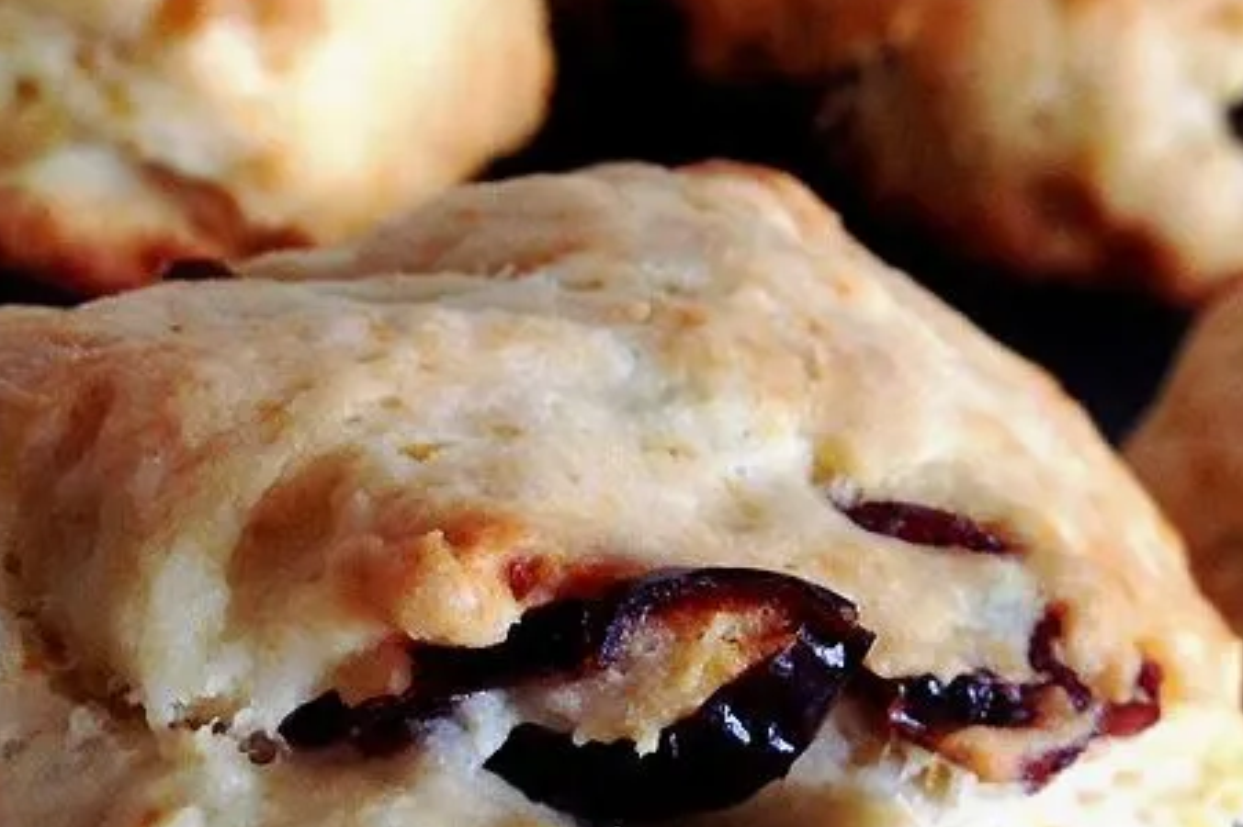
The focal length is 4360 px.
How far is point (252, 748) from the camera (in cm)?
15.6
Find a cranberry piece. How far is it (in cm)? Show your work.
Location: (593, 643)
Opposite edges: (279, 731), (869, 649)
Size in pixels = √((869 − 279)² + (731 − 649)²) = 596 px
Actual size ≈ 2.1 cm
Distance from the camera = focal length × actual size ÷ size in pixels = 4360 × 2.1 ÷ 596 = 15.4 cm
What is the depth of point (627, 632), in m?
0.155
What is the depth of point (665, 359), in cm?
17.0
